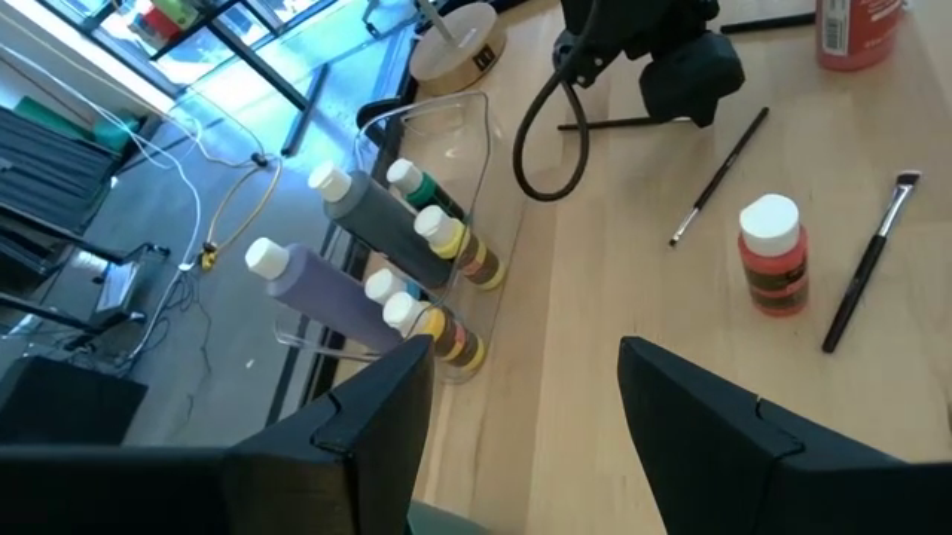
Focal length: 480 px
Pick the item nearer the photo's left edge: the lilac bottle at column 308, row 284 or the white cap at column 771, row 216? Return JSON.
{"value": "the lilac bottle"}
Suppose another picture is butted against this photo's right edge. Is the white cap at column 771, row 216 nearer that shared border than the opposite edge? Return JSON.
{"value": "yes"}
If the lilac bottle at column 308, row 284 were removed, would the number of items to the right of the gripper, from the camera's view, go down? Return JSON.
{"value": "no"}
